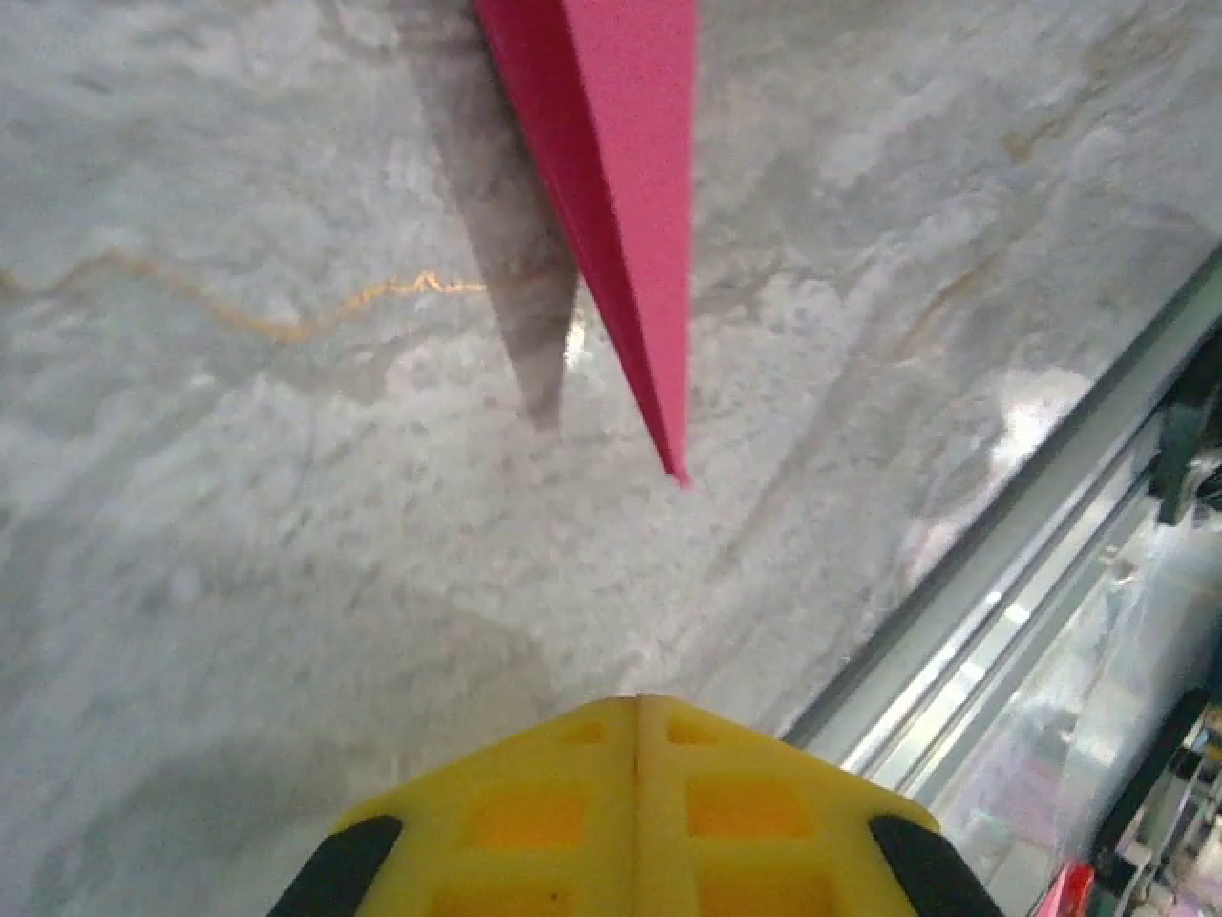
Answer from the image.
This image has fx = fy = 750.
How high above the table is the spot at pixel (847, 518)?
It's 0.0 centimetres up.
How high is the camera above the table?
The camera is at 6.2 centimetres.
